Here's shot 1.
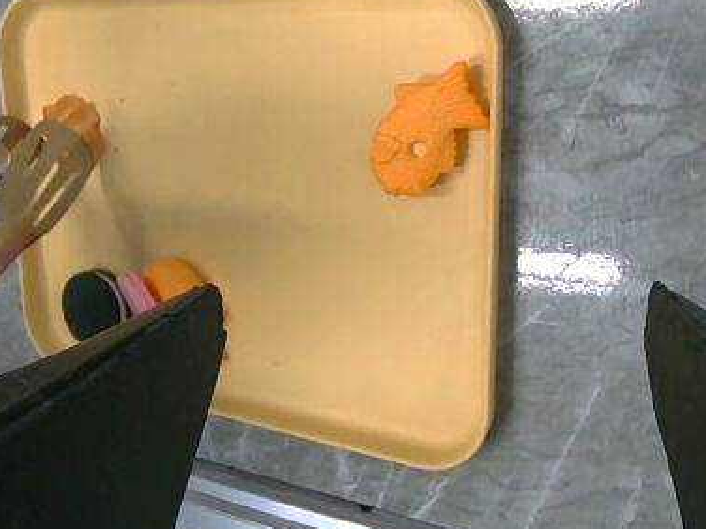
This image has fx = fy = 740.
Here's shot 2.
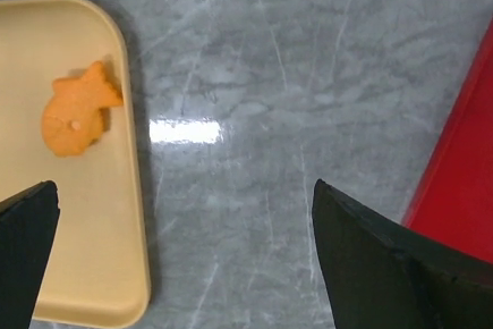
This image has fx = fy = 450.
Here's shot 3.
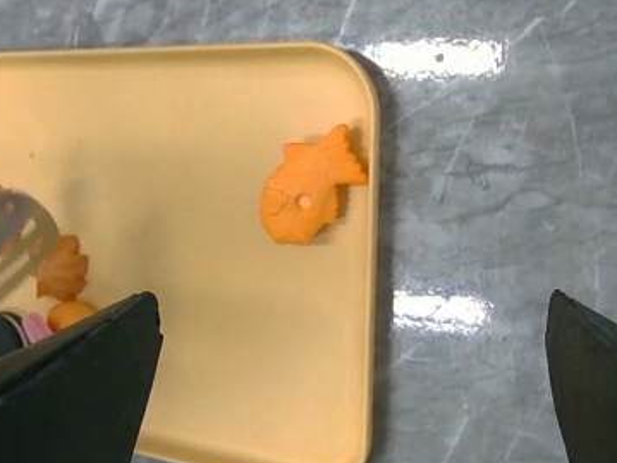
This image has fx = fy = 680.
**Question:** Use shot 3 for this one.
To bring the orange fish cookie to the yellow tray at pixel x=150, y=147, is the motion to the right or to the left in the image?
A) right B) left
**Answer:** B

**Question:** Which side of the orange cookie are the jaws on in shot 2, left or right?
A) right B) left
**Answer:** A

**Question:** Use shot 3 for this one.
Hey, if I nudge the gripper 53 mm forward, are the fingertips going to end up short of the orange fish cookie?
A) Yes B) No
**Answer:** A

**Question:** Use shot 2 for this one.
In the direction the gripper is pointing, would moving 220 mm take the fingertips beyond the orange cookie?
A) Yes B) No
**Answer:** A

